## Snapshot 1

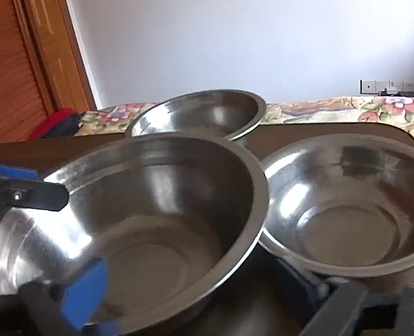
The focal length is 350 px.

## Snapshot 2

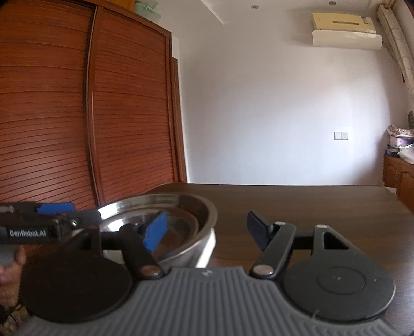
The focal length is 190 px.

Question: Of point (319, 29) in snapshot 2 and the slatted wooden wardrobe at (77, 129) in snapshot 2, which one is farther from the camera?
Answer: point (319, 29) in snapshot 2

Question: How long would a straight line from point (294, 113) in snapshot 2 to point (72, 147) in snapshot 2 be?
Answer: 81 in

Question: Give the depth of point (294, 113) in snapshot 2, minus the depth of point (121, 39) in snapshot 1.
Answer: -12 in

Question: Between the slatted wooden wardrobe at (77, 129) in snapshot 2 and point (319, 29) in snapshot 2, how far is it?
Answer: 91 in

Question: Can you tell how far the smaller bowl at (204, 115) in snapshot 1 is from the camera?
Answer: 14 in

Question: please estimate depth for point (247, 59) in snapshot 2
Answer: 79 in

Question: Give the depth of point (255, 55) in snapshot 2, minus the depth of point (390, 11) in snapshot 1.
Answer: 14 in

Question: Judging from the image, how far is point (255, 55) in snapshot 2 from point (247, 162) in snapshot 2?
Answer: 52 in

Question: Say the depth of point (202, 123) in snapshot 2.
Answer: 97 in

